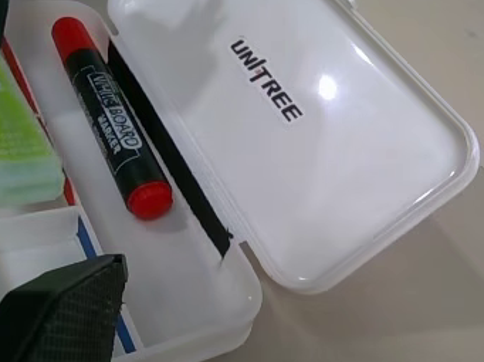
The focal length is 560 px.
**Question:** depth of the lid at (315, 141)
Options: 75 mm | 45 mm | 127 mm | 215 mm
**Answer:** 215 mm

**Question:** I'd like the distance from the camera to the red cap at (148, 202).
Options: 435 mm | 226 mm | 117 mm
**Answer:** 226 mm

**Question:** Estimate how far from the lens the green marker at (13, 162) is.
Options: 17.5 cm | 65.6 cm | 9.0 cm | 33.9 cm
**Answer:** 17.5 cm

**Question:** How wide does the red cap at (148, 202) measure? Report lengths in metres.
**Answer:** 0.018 m

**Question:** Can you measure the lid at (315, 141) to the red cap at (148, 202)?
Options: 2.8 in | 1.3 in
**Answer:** 2.8 in

